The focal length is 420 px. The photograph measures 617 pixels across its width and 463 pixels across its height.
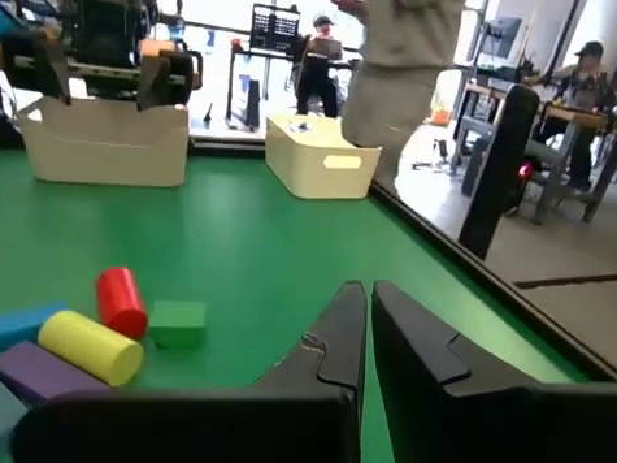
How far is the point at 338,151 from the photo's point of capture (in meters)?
0.590

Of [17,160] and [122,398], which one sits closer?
[122,398]

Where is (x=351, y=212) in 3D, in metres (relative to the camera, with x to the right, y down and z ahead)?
(0.062, -0.027, 0.605)

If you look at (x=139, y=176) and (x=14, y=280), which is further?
(x=139, y=176)

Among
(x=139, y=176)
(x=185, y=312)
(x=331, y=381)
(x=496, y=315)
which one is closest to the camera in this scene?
(x=331, y=381)

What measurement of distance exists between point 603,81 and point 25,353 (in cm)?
378.4

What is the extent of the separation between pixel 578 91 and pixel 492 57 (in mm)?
879

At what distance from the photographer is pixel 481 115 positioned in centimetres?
349.7

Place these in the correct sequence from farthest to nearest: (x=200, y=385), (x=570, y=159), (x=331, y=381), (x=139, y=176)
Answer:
(x=570, y=159)
(x=139, y=176)
(x=200, y=385)
(x=331, y=381)

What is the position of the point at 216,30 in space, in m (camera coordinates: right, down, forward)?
(-0.771, -1.693, 3.608)

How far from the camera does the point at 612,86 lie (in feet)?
9.817

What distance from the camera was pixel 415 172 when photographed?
3593 millimetres

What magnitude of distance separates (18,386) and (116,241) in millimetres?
207

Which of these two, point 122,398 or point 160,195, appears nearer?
point 122,398

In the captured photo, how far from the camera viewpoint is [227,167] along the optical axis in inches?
27.89

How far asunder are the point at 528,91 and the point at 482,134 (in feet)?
6.649

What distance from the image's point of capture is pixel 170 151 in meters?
0.562

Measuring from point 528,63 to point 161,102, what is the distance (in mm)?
3645

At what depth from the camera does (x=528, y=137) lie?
1.501 metres

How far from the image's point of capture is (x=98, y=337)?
0.281m

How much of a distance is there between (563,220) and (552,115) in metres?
0.897

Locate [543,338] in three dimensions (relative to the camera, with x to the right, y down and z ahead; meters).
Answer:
(0.224, 0.102, 0.387)

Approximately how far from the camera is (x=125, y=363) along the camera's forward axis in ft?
0.917
